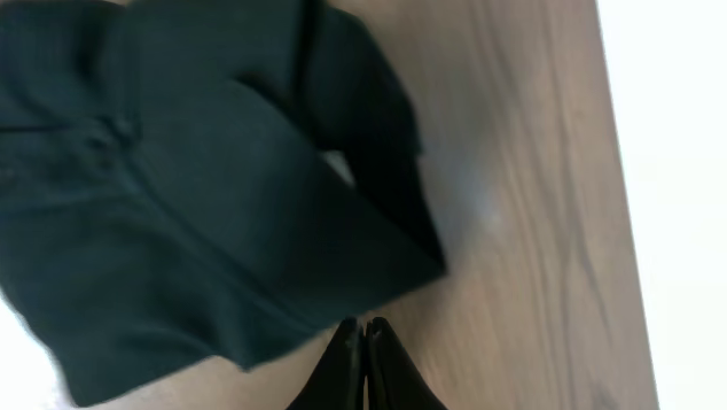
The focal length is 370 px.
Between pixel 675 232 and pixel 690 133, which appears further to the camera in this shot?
pixel 675 232

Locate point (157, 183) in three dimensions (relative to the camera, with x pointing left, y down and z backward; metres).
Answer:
(0.093, -0.010, -0.167)

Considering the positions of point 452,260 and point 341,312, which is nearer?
point 341,312

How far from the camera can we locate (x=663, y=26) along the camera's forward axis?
1.045ft

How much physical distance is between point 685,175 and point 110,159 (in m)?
0.451

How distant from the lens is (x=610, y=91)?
368 mm

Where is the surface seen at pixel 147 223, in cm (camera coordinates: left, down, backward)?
(10.0, 0.8, -17.2)

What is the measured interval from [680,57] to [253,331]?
1.314 ft

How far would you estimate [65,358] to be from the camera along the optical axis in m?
0.160

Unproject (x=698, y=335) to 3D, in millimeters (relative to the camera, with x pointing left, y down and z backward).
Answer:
(-353, 137, -385)

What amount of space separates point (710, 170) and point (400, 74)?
0.964ft

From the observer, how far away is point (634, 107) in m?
0.361

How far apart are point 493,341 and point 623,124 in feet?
0.840

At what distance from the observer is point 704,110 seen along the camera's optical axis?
31.4 cm

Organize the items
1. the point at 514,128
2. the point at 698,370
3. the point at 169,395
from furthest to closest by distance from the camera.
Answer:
the point at 698,370 > the point at 514,128 > the point at 169,395

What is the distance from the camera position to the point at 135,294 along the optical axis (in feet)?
0.556

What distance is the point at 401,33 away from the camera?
0.268 metres

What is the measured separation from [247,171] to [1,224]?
10.1cm

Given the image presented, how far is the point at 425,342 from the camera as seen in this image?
0.298 metres

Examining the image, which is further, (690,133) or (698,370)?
(698,370)

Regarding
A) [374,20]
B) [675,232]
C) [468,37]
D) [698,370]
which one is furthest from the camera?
[698,370]

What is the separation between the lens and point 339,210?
0.189 m

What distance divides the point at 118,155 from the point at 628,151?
0.440 meters
